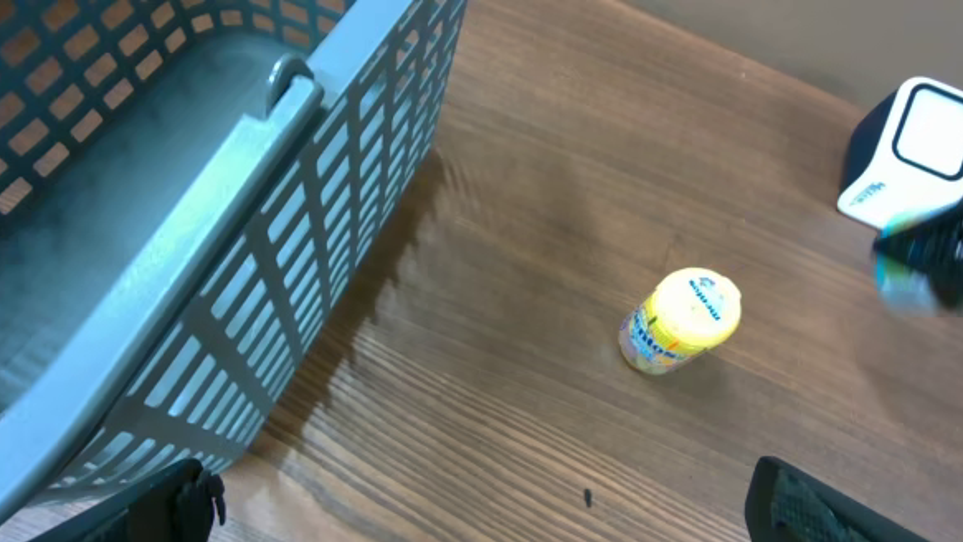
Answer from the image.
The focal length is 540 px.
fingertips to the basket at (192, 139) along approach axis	38 centimeters
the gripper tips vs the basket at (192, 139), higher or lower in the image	Lower
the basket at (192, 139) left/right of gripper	Left
